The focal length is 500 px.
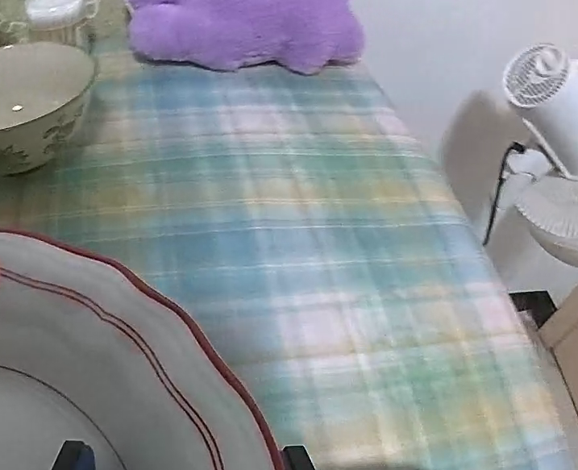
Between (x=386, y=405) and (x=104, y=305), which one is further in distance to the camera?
(x=386, y=405)

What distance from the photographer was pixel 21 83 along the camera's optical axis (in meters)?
0.325

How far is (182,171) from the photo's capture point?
34.7cm

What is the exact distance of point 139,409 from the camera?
10.9 centimetres

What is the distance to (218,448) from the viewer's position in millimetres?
99

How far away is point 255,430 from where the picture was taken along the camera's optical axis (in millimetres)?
99

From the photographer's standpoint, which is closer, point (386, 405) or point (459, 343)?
point (386, 405)

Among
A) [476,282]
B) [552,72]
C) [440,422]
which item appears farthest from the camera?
[552,72]

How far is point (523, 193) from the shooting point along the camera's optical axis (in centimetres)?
61.1

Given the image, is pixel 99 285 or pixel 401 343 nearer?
pixel 99 285

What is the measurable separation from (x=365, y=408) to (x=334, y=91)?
1.017 ft

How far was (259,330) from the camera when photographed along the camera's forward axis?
270 millimetres

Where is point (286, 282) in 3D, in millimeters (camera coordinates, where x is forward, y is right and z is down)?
(296, -1, 28)

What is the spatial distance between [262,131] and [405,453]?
10.39 inches

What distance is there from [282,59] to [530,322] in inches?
45.40

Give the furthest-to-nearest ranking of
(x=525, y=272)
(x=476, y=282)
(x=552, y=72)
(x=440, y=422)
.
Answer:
1. (x=525, y=272)
2. (x=552, y=72)
3. (x=476, y=282)
4. (x=440, y=422)

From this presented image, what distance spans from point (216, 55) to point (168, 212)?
19.4cm

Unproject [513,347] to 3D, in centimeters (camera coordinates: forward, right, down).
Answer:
(29.8, 15.1, 6.6)

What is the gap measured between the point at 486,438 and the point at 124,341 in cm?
22.5

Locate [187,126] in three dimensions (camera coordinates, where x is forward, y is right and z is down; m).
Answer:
(0.384, -0.077, -0.087)

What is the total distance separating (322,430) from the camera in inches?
9.30

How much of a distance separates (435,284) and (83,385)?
253 millimetres

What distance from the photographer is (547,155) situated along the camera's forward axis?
54.8 centimetres
